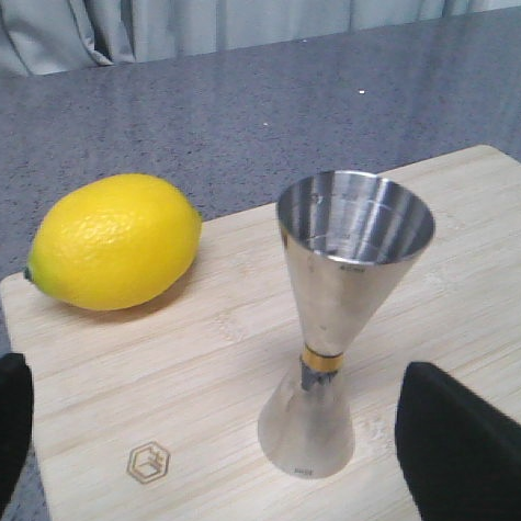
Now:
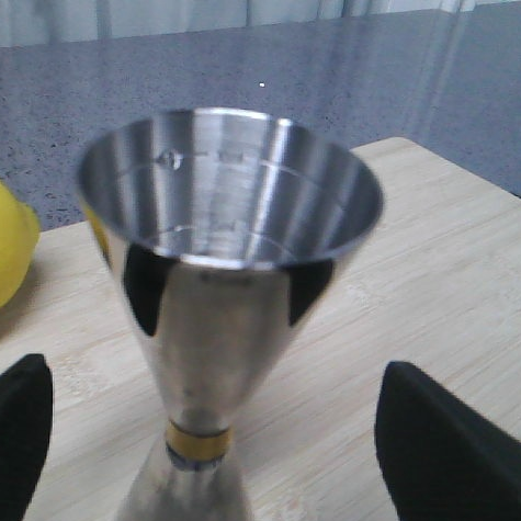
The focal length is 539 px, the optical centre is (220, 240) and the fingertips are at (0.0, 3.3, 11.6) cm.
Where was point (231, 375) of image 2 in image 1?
[346, 322]
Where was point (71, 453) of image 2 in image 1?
[229, 375]
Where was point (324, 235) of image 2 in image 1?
[404, 246]
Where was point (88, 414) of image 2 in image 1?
[237, 352]
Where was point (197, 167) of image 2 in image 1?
[332, 202]
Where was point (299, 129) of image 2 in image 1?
[394, 184]
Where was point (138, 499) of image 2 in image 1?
[278, 400]
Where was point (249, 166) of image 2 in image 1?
[361, 202]
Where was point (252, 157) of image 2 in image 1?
[363, 197]
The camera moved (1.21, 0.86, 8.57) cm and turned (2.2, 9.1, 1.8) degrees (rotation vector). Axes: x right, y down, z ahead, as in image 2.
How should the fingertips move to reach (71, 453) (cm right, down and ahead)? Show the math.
Match in image 1: (229, 375)
Lens distortion: small
With the camera's turn undone = (229, 375) rotated by (-2.2, -9.1, -1.8) degrees = (147, 400)
Disparity in x = 147 - 71 = 76 px
Pixels from centre = 147 - 220 = -73 px
Depth = (focal length * move right - pixels from centre * move ahead) / disparity = (539 * 1.21 - (-73) * 8.57) / 76 = (652.19 - (-625.61)) / 76 = 1277.8 / 76 = 16.8 cm
Right of the camera = (x - centre x) * depth / focal length = (71 - 220) * 16.8 / 539 = -4.6 cm
Down from the camera = (y - centre y) * depth / focal length = (453 - 240) * 16.8 / 539 = 6.6 cm
Offset = (right, down, depth) - fingertips = (-4.6, 6.6, 16.8) - (0.0, 3.3, 11.6) = (-4.6, 3.3, 5.2) cm
If I closed now, would that point be between the fingertips? no
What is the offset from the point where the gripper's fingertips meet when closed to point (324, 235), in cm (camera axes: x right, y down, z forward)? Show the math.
Match in image 1: (404, 246)
Lens distortion: small
With the camera's turn undone = (404, 246) rotated by (-2.2, -9.1, -1.8) degrees = (313, 262)
Disparity in y = 262 - 235 = 27 px
Pixels from centre = 262 - 240 = 22 px
Depth = (focal length * move down - pixels from centre * move ahead) / disparity = (539 * 0.86 - 22 * 8.57) / 27 = (463.54 - 188.54) / 27 = 275 / 27 = 10.2 cm
Right of the camera = (x - centre x) * depth / focal length = (324 - 220) * 10.2 / 539 = 2.0 cm
Down from the camera = (y - centre y) * depth / focal length = (235 - 240) * 10.2 / 539 = -0.1 cm
Offset = (right, down, depth) - fingertips = (2.0, -0.1, 10.2) - (0.0, 3.3, 11.6) = (2.0, -3.4, -1.4) cm
If I closed now, would that point be between the fingertips? no
